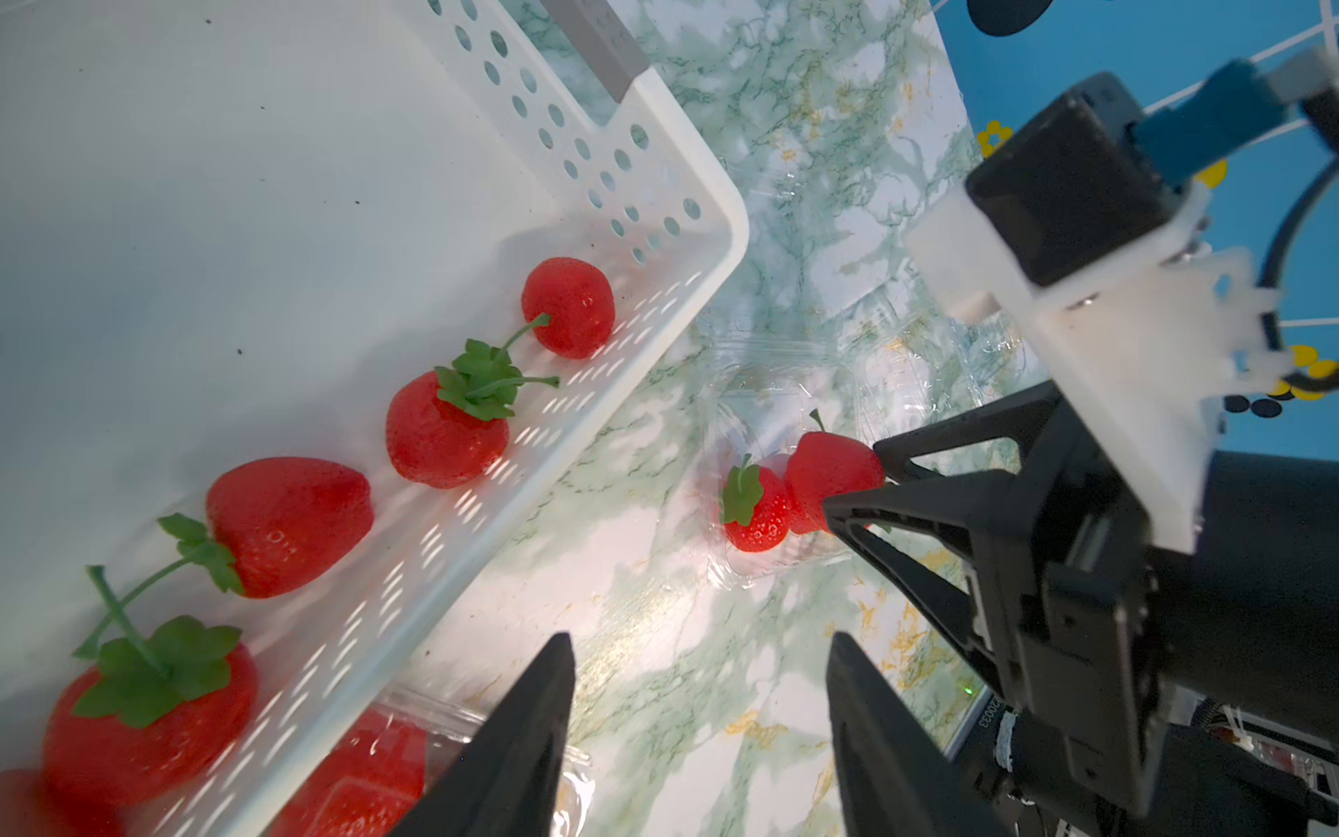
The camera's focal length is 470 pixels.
> What's the strawberry at 569,291's width? Round it.
0.04 metres
> Could you estimate how far the white basket is from the camera? Round it.
0.17 metres
